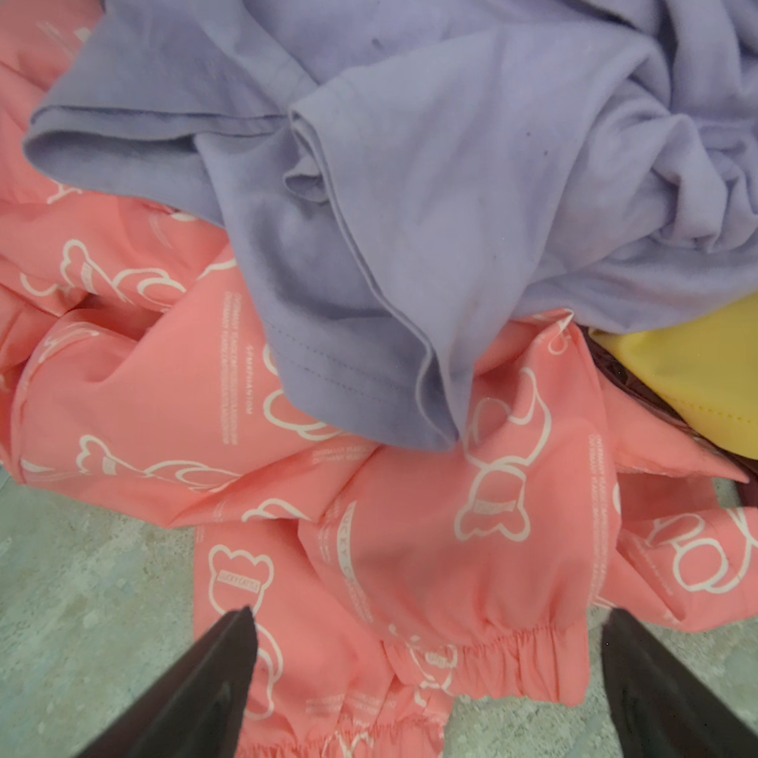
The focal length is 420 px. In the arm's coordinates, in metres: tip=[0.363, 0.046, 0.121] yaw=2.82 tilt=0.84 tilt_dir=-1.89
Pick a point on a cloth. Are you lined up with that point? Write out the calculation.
Cloth: pixel (417, 572)
Where the gripper would land if lowered vertically: (425, 609)
Offset right in the picture ≈ -0.003 m
Offset up in the picture ≈ 0.011 m
Picture right, in the arm's axes = (cos(yaw), sin(yaw)) = (cos(2.82), sin(2.82)) = (-0.949, 0.316)
Picture up, in the arm's axes = (-sin(yaw), cos(yaw)) = (-0.316, -0.949)
Move = offset right × picture right + offset up × picture up = -0.003 × (-0.949, 0.316) + 0.011 × (-0.316, -0.949) = (-0.001, -0.011) m
New position = tip + move = (0.363, 0.046) + (-0.001, -0.011) = (0.362, 0.035) m
Distance to move = √((-0.001)² + (-0.011)²) = 0.011 m
Lined up (within 0.02 m)? 0.011 < 0.02, so yes
